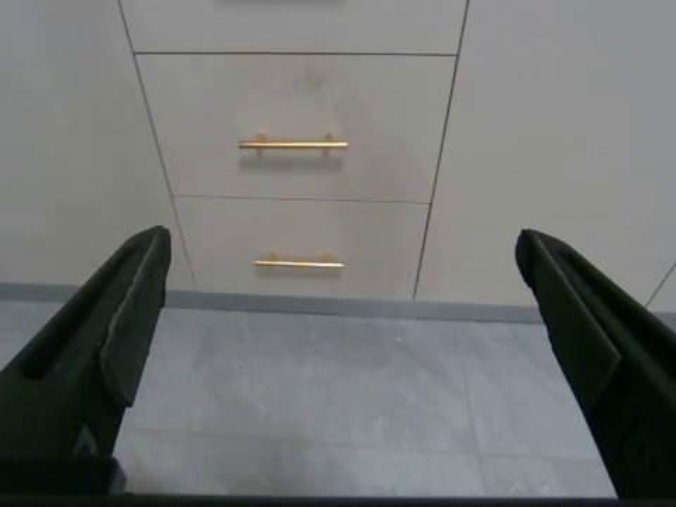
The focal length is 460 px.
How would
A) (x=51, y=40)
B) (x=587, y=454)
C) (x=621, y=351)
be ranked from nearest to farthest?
1. (x=621, y=351)
2. (x=51, y=40)
3. (x=587, y=454)

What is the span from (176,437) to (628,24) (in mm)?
895

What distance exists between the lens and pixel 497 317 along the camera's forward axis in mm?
963

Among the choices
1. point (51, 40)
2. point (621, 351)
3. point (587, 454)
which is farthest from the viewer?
point (587, 454)

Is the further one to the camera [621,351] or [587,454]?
[587,454]

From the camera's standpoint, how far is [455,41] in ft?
1.946

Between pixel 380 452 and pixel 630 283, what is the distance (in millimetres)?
573

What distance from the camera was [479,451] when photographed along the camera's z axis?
778mm

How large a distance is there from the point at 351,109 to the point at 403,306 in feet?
1.470

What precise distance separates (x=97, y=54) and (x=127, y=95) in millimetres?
62

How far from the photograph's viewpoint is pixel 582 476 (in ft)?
2.482

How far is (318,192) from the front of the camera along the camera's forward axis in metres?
0.755

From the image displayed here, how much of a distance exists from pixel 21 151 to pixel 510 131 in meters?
0.759

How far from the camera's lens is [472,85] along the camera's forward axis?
635mm

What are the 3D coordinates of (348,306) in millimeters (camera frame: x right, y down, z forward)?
(19, 107, 954)

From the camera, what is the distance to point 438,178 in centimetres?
73.7

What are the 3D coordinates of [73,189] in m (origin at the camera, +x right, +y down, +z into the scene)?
(-0.454, -0.110, 0.764)

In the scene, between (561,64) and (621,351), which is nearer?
(621,351)

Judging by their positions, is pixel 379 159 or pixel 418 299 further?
pixel 418 299

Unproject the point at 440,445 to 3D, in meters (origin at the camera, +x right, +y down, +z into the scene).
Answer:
(0.169, 0.321, 0.783)

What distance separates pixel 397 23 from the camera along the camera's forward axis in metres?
0.576

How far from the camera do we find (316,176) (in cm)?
73.2

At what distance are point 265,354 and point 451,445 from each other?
36.9cm
